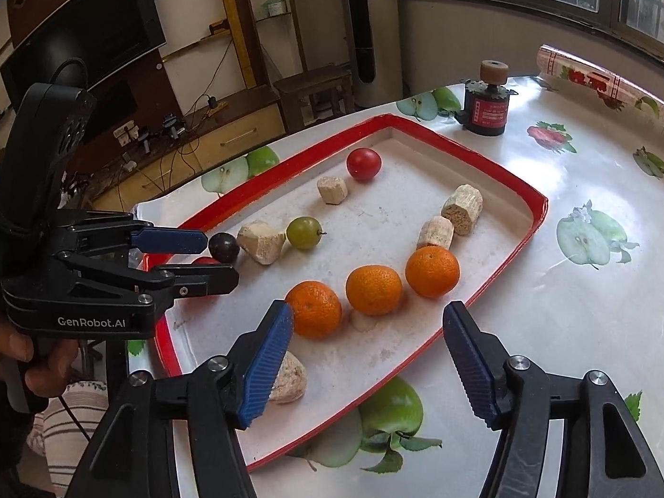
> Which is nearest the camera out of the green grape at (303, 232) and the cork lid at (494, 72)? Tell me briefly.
The green grape is the nearer one.
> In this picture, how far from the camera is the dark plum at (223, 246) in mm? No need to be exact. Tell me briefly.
Looks like 216 mm.
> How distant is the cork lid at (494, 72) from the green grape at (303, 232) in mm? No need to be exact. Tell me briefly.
Approximately 269 mm.
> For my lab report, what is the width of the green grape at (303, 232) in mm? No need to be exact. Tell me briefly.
About 28 mm across.
